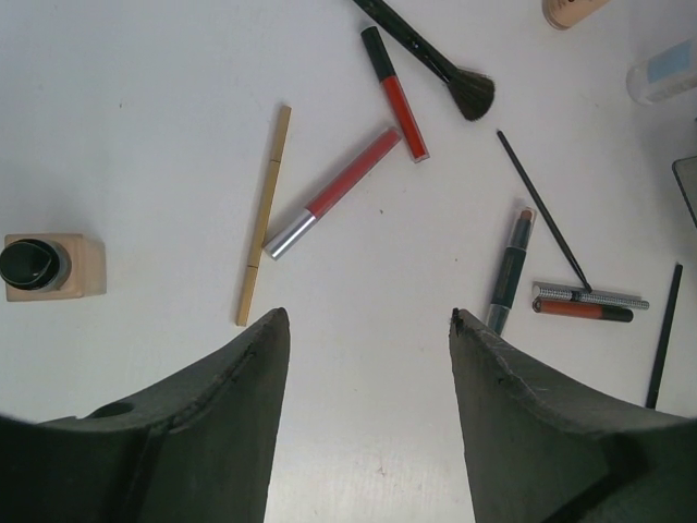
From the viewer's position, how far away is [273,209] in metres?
0.326

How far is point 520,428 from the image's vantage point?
0.075 metres

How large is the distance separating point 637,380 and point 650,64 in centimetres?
29.2

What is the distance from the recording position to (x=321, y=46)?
34.1 cm

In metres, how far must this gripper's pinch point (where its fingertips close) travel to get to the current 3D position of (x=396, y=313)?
0.205

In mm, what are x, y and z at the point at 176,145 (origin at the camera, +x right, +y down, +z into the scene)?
(-111, -75, 309)

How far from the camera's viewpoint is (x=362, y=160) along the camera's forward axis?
0.338 metres

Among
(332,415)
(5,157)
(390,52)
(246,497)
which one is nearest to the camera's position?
(246,497)

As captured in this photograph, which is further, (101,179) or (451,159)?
(451,159)

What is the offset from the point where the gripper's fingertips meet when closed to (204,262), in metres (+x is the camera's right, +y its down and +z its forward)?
(-0.101, -0.018, 0.162)

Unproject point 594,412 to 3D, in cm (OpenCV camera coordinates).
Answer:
(3.6, 2.2, 6.6)

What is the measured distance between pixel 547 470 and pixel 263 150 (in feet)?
0.968

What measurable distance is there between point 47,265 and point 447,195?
269mm

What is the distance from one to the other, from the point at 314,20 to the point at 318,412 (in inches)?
11.08

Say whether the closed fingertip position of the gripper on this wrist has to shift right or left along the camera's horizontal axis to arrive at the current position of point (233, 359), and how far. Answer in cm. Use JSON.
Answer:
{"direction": "left", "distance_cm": 3.1}

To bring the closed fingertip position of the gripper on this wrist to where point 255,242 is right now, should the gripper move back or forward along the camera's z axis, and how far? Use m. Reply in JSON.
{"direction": "forward", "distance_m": 0.171}

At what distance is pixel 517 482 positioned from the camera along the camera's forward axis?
0.077 metres

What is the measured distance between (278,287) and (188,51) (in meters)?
0.166

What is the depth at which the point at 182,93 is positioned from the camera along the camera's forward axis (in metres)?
0.311

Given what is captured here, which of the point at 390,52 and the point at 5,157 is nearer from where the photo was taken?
the point at 5,157

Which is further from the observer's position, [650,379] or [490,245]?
[650,379]

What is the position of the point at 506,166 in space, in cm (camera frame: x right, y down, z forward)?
(13.3, -8.0, 38.7)

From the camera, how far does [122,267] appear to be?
29.6 centimetres

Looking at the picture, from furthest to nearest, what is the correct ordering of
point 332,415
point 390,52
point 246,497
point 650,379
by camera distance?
1. point 650,379
2. point 390,52
3. point 332,415
4. point 246,497

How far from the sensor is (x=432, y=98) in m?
0.368

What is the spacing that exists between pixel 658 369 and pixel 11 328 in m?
0.516

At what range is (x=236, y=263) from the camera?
0.317 meters
